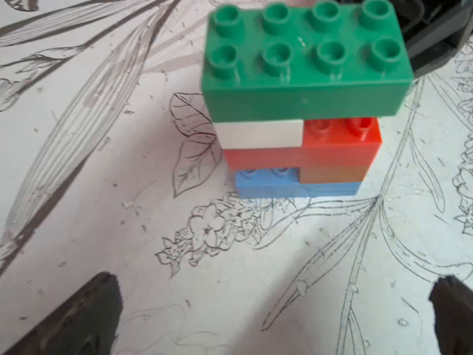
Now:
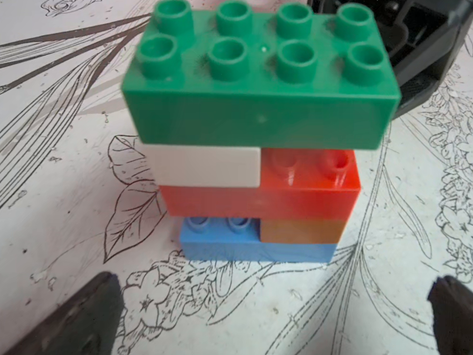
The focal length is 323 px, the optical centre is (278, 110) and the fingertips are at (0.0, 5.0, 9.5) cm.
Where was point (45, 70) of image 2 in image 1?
[111, 30]
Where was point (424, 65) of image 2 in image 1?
[438, 38]
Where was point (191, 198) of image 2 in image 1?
[247, 156]
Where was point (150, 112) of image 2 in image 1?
[220, 102]
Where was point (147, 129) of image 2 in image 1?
[217, 113]
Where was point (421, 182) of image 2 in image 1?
[444, 146]
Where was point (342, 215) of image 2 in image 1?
[366, 163]
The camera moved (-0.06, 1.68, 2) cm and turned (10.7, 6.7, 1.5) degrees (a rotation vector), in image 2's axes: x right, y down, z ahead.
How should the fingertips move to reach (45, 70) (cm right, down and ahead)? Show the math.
Match in image 1: (111, 30)
Lens distortion: small, but non-square pixels can throw off triangulation
Depth by eye ≈ 21.4 cm
Right of the camera ≈ -15.4 cm
Down from the camera ≈ -2.5 cm
Offset = (right, down, depth) - fingertips = (-15.4, -2.5, 21.4) - (0.0, 5.0, 9.5) = (-15.4, -7.5, 11.9) cm
Between the fingers? no
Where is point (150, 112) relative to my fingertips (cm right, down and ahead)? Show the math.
Match in image 1: (220, 102)
Lens distortion: small
Corrected for the turn = (220, 102) rotated by (-10.7, -6.7, -1.5) degrees = (179, 166)
Shift in y = 166 - 112 = 54 px
Pixels from centre = 166 - 110 = 56 px
Depth = (focal length × move down - pixels from centre × move ahead) / shift = (323 × 1.68 - 56 × 2) / 54 = (542.64 - 112) / 54 = 430.64 / 54 = 8.0 cm
Right of the camera = (x - centre x) × depth / focal length = (150 - 278) × 8.0 / 323 = -3.2 cm
Down from the camera = (y - centre y) × depth / focal length = (112 - 110) × 8.0 / 323 = 0.0 cm
Offset = (right, down, depth) - fingertips = (-3.2, 0.0, 8.0) - (0.0, 5.0, 9.5) = (-3.2, -5.0, -1.5) cm
Between the fingers? no
